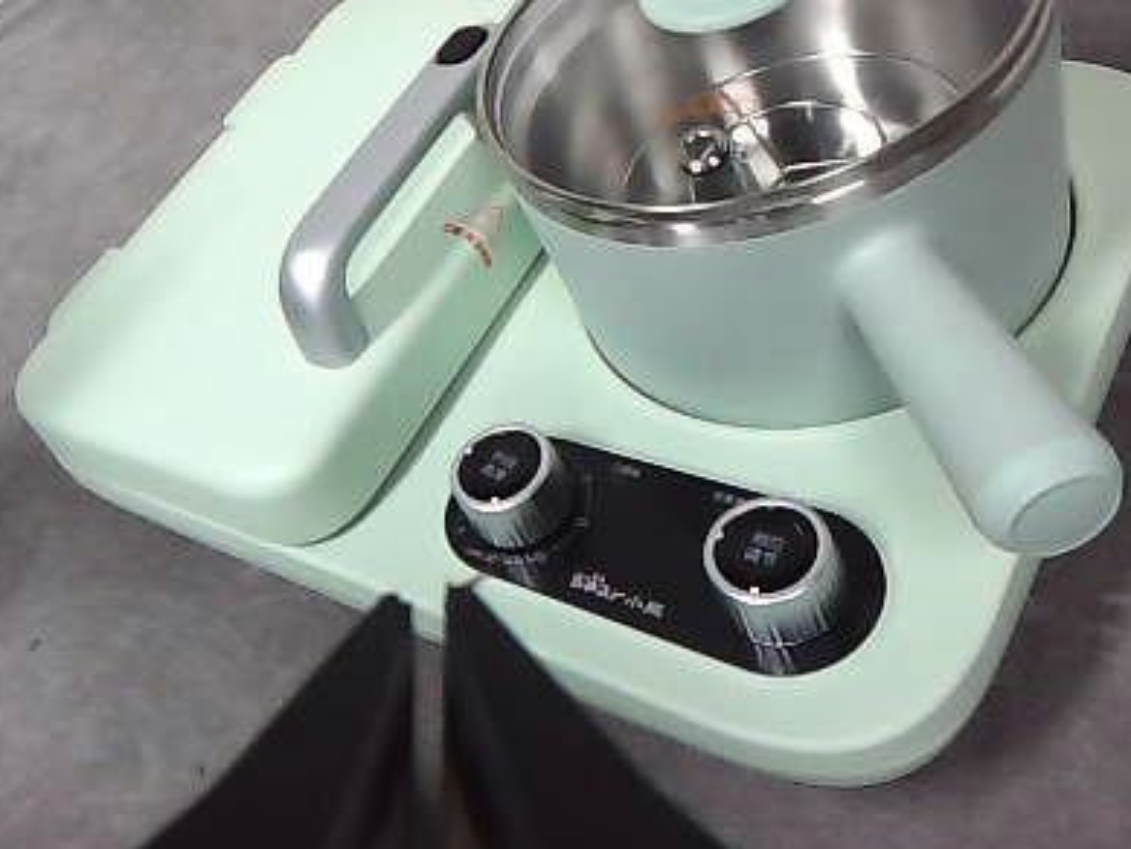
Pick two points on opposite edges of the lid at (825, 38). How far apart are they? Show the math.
Physical size ≈ 15.2 cm
Edges: (485, 75), (1051, 14)
Size in the image = √((1051 − 485)² + (75 − 14)²) = 569 px
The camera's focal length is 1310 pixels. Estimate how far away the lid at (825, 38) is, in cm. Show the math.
Distance from the camera = focal length × physical size ÷ size in the image = 1310 × 15.2 ÷ 569 = 35.0 cm
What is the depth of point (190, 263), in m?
0.503
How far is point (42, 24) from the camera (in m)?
0.940
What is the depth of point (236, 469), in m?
0.420
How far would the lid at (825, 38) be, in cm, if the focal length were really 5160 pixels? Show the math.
Distance from the camera = focal length × physical size ÷ size in the image = 5160 × 15.2 ÷ 569 = 137.8 cm
